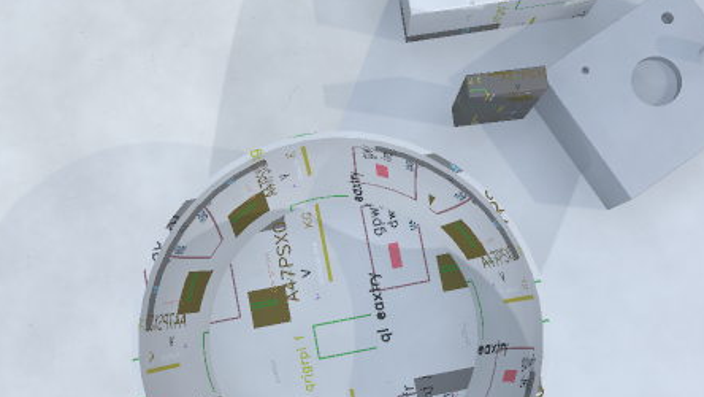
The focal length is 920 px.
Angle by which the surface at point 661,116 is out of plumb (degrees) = 90
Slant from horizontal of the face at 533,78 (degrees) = 0
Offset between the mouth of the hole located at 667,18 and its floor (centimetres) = 1.0
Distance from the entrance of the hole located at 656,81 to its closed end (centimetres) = 0.9
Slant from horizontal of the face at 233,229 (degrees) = 67
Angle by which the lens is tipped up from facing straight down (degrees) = 8
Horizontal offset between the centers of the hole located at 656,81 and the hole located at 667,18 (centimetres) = 4.5
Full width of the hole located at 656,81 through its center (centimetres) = 3.5
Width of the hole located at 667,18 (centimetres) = 0.9
